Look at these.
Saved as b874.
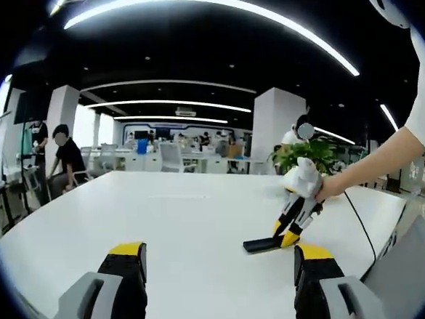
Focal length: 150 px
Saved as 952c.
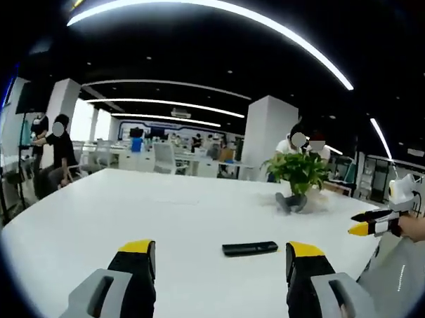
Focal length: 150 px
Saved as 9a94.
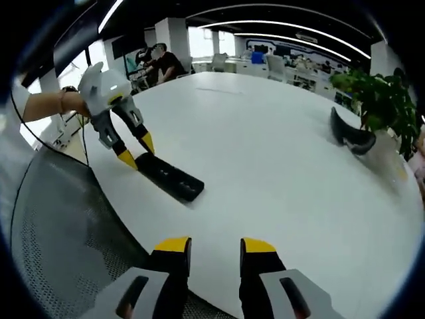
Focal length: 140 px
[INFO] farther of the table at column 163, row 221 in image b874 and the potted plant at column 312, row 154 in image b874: The potted plant.
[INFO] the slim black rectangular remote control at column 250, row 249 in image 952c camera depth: 306 mm.
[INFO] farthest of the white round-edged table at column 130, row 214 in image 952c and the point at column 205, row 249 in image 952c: The white round-edged table at column 130, row 214 in image 952c.
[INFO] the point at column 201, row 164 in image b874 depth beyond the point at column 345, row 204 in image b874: 2366 mm.
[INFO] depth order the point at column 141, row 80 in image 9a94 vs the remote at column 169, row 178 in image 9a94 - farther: The point at column 141, row 80 in image 9a94.
